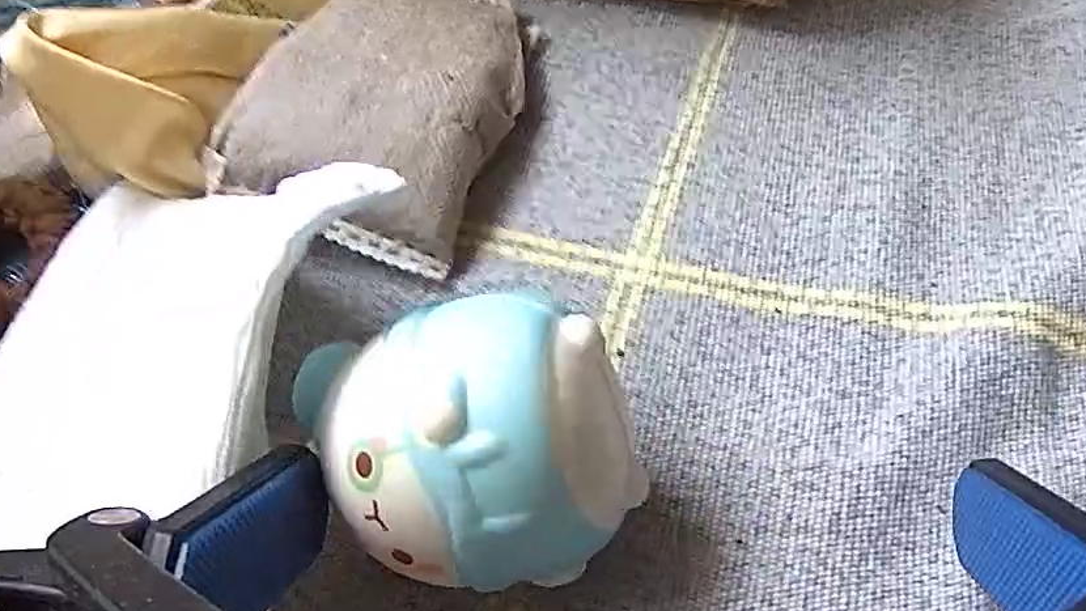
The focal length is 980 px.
Comparing the blue-and-white round plush toy and the white cloth, the more distant object is the white cloth.
The physical width of the blue-and-white round plush toy comes out to 0.039 meters.
